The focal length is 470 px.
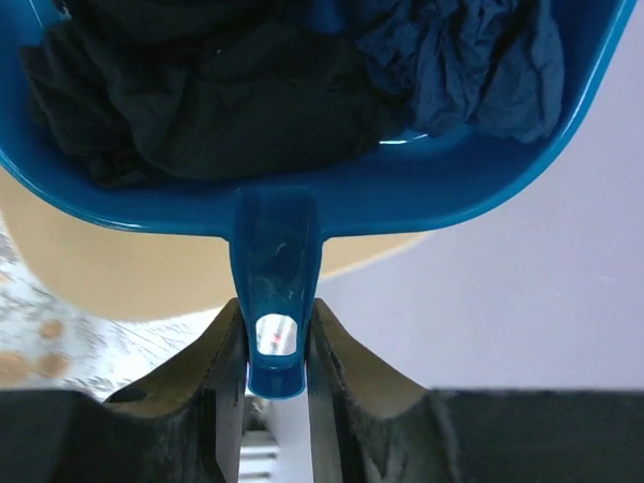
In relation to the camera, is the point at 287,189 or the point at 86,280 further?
the point at 86,280

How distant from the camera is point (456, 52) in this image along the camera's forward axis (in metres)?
0.098

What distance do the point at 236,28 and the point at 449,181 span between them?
5.3 centimetres

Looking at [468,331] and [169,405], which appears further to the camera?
[468,331]

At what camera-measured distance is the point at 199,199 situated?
0.315ft

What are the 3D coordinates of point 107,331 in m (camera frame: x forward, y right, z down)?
(0.442, -0.213, 0.089)

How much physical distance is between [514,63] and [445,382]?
313 millimetres

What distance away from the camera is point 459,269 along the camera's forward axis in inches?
14.51

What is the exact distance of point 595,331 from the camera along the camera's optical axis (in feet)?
0.915

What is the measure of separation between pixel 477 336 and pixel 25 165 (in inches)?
12.80

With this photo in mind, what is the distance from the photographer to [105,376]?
454mm

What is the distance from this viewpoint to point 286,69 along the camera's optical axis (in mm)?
91

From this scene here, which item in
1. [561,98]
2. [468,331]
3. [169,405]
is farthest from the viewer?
[468,331]

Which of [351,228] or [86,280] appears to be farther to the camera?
[86,280]

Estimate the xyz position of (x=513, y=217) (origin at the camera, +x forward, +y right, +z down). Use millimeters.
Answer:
(334, 132, -17)

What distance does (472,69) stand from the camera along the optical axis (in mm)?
99

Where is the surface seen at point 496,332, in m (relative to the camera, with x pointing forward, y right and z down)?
(0.335, 0.121, 0.063)

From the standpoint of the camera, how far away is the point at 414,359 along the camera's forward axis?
397 millimetres

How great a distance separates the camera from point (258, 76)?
90 millimetres

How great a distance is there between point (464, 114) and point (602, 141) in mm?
232

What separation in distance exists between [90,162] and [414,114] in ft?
0.224

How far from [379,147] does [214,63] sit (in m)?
0.042

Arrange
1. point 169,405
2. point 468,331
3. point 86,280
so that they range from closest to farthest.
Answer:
point 169,405, point 86,280, point 468,331
